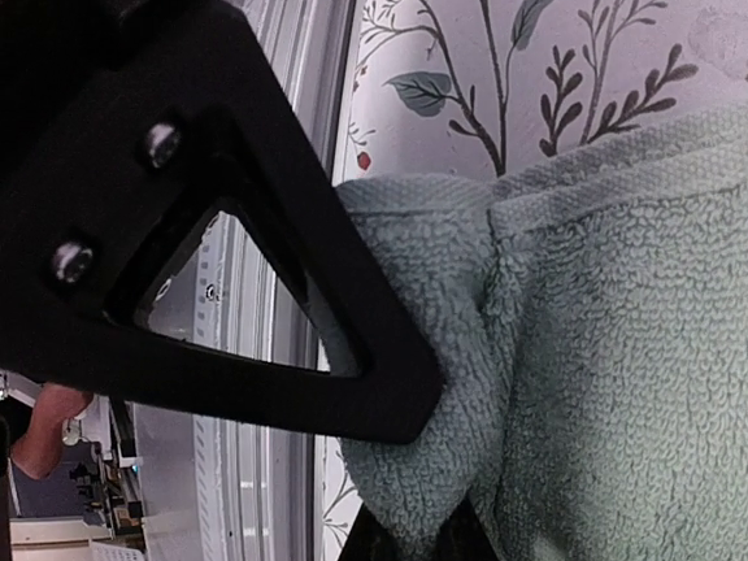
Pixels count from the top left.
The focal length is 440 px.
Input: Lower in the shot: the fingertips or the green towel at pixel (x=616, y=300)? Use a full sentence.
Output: In the shot, the fingertips appear lower than the green towel at pixel (x=616, y=300).
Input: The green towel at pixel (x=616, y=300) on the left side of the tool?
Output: no
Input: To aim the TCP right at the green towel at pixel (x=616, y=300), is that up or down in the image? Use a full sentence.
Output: As shown by the wrist cam, the gripper reaches the green towel at pixel (x=616, y=300) in aim by moving up.
